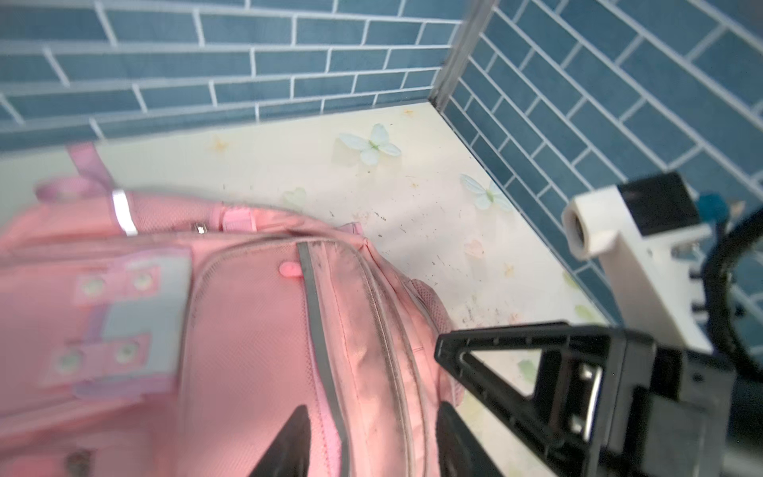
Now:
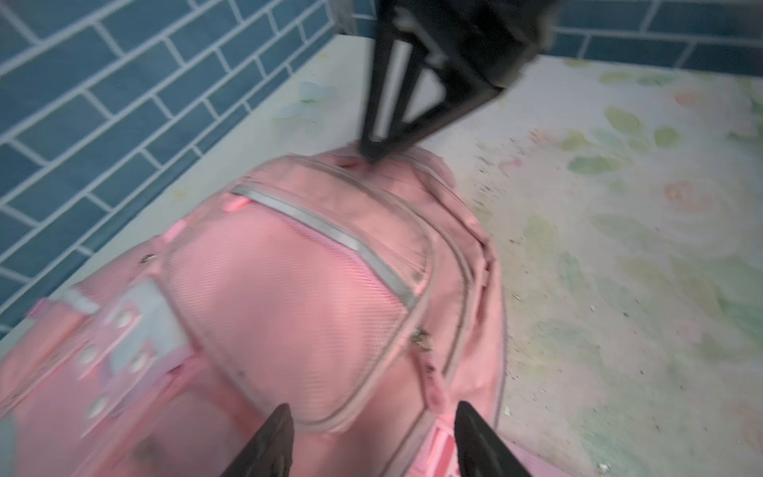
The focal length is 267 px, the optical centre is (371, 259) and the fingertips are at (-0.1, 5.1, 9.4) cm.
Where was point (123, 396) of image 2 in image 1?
[93, 377]
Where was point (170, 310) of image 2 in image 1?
[182, 316]
